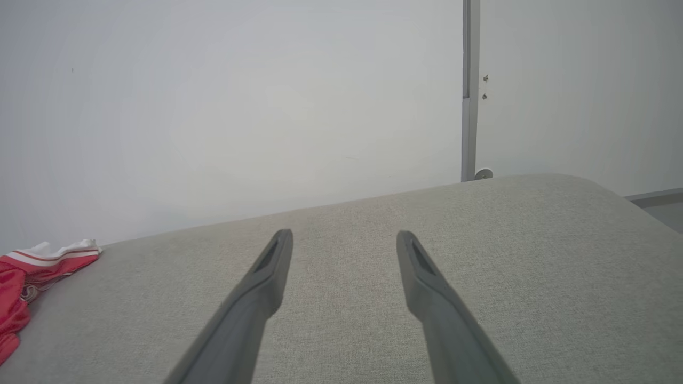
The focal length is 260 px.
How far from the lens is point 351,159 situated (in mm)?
598

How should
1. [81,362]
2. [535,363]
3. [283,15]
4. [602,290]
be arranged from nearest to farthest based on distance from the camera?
[535,363] → [602,290] → [81,362] → [283,15]

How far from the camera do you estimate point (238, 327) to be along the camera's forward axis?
0.069 meters

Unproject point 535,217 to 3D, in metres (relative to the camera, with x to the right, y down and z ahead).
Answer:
(0.248, 0.034, 0.329)

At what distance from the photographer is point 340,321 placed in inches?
9.97

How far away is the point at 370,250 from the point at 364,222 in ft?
0.206

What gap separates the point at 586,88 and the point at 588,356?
59.9cm

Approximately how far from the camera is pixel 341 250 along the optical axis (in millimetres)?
337

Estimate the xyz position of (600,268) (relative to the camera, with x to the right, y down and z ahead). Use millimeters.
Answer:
(254, 76, 247)

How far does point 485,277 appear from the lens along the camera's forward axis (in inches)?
10.35

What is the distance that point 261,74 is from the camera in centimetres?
51.5

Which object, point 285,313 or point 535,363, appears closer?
point 535,363

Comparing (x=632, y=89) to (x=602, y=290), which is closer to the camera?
(x=602, y=290)

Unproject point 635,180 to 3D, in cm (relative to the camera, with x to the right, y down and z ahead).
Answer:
(75.6, -2.7, 63.8)

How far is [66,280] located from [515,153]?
957 millimetres

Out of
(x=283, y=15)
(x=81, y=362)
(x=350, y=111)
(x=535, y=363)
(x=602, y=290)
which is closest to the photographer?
(x=535, y=363)

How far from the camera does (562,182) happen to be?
15.52 inches

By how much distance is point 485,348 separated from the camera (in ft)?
0.199

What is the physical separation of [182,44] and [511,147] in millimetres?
733

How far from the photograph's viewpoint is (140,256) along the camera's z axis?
45.1cm

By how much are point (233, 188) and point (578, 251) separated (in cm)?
63.7

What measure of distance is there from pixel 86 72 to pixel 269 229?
1.693ft

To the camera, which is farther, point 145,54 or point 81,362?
point 145,54
